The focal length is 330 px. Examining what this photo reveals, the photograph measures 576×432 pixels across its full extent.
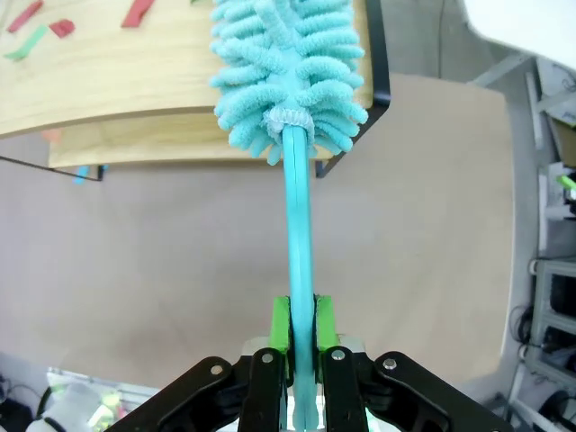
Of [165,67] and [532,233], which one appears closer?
[165,67]

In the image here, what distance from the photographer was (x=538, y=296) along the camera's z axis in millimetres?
1388

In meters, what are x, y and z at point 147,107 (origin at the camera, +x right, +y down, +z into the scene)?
(-0.097, -0.075, 0.193)

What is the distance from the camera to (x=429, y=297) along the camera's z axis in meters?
0.549

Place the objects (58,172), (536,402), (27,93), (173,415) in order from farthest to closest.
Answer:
(536,402), (58,172), (27,93), (173,415)

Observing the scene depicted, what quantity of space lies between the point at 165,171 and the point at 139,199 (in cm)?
6.7

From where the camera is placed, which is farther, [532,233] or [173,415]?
[532,233]

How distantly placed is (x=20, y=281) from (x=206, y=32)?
671mm

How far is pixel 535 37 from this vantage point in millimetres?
570

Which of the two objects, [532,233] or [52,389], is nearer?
[52,389]

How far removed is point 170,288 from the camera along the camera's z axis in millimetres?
532

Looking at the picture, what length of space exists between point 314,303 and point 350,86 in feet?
0.296

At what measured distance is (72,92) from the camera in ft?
0.622

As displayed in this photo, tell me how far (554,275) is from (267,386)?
1904 mm

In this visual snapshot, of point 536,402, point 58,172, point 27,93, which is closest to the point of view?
point 27,93

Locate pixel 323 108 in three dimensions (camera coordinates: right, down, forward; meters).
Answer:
(0.012, -0.046, 0.128)

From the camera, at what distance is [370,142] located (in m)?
0.546

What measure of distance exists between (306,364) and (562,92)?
2.067 meters

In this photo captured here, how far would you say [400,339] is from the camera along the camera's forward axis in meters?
0.547

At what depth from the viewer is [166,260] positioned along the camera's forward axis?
53.1 centimetres

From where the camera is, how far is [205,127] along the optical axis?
376 millimetres

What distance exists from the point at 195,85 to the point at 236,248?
0.369 m

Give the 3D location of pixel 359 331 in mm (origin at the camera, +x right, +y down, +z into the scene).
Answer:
(116, 193, 544)
